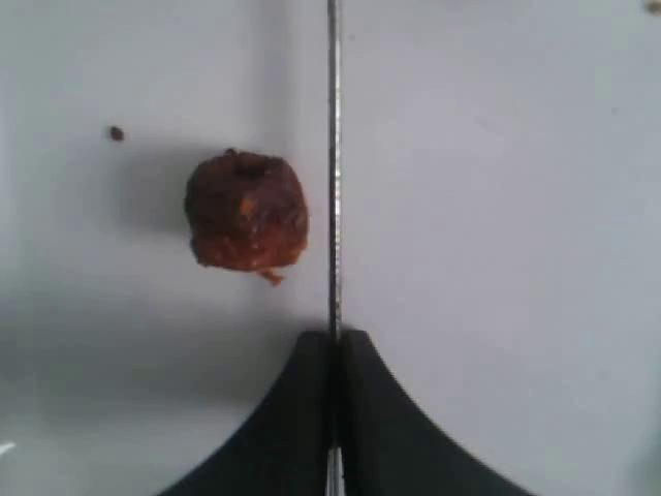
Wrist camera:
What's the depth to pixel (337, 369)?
9.8 cm

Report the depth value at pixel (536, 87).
10.7 cm

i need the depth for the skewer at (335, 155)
10.9 cm

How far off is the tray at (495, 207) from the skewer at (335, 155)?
3.7 cm

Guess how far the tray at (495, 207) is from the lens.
11.3 cm

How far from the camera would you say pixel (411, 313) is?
11.9 cm

